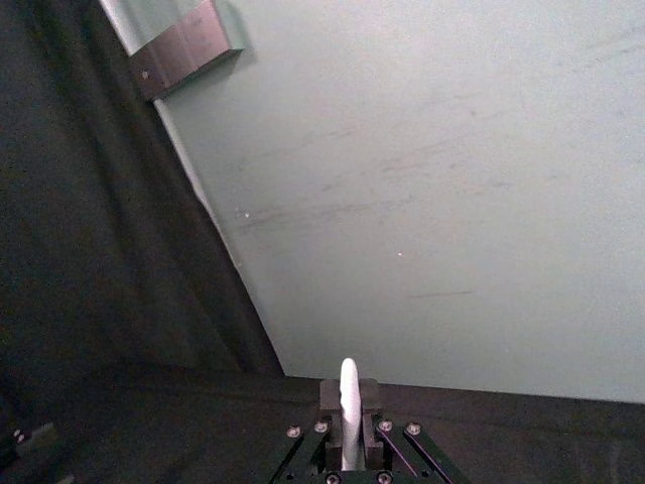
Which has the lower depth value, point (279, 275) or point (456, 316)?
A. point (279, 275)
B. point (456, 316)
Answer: B.
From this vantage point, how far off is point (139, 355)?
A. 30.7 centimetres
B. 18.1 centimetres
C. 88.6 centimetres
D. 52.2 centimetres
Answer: C.
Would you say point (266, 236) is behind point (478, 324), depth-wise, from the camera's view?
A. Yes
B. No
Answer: A.
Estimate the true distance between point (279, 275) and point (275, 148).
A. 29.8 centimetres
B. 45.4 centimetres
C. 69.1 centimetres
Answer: A.
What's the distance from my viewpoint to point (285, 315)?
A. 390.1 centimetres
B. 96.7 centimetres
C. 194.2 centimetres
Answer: B.
